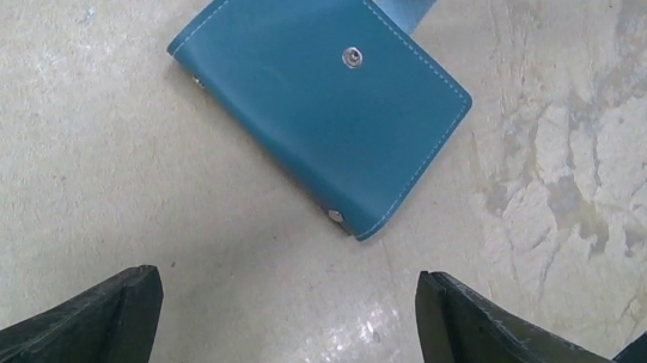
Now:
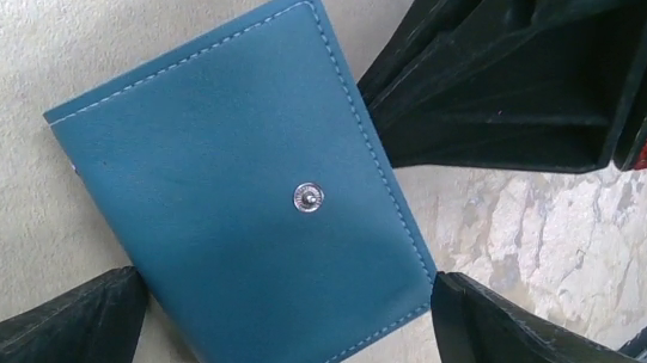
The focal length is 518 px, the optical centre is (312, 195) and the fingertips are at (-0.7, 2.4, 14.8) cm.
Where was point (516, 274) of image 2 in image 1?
[576, 194]
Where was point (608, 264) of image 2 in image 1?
out of view
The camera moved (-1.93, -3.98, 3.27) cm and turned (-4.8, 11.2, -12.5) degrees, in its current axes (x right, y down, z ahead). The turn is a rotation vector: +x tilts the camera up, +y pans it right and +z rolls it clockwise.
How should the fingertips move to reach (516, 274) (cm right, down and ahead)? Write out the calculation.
Match in image 1: (576, 194)
Lens distortion: small
With the camera's turn undone = (576, 194) rotated by (4.8, -11.2, 12.5) degrees = (458, 195)
Disparity in y = 195 - 274 = -79 px
Pixels from centre = 195 - 195 = 0 px
Depth = (focal length * move down - pixels from centre * move ahead) / disparity = (518 * (-3.98) - 0 * 3.27) / (-79) = (-2061.64 - 0) / (-79) = -2061.64 / (-79) = 26.1 cm
Right of the camera = (x - centre x) * depth / focal length = (516 - 312) * 26.1 / 518 = 10.3 cm
Down from the camera = (y - centre y) * depth / focal length = (274 - 195) * 26.1 / 518 = 4.0 cm
Offset = (right, down, depth) - fingertips = (10.3, 4.0, 26.1) - (-0.7, 2.4, 14.8) = (11.0, 1.6, 11.3) cm
If I closed now, would that point be between the fingertips? no
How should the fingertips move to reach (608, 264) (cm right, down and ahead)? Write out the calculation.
Match in image 1: out of view, so can't triangulate
Depth by eye: about 31.5 cm
Right of the camera: about 18.2 cm
Down from the camera: about 4.2 cm
Offset = (right, down, depth) - fingertips = (18.2, 4.2, 31.5) - (-0.7, 2.4, 14.8) = (18.9, 1.8, 16.7) cm
If I closed now, would that point be between the fingertips? no
